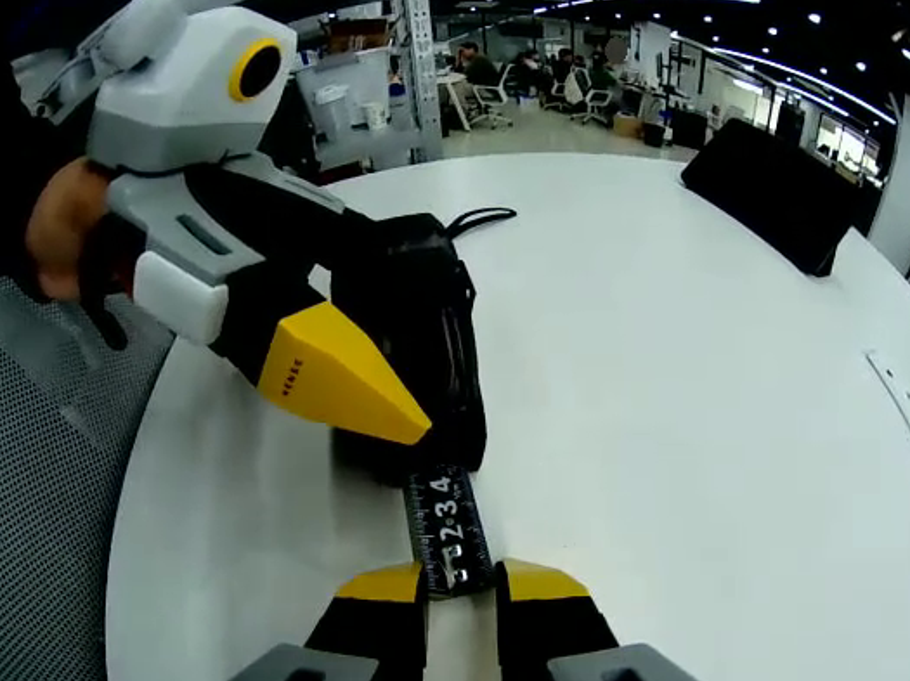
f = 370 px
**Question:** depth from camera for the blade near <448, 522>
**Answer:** Maybe 121 millimetres.

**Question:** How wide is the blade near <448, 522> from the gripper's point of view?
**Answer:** roughly 25 millimetres

